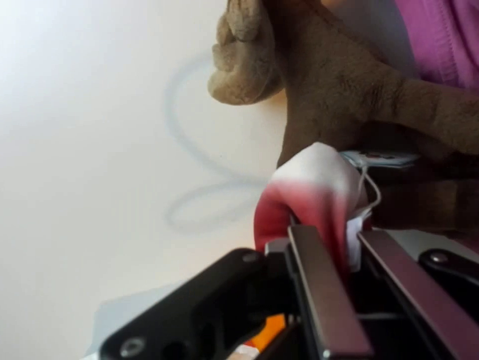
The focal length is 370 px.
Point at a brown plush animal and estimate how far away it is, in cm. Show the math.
Position in the image: (287, 46)
Edge pixels: (214, 46), (470, 175)
Size in pixels = √((470 - 214)² + (175 - 46)²) = 287 px
Real size ≈ 16.9 cm
Depth = focal length × real size / size in pixels = 370 × 16.9 / 287 = 21.8 cm
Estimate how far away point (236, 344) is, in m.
0.111
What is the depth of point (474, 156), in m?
0.205
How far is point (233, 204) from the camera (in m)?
0.286
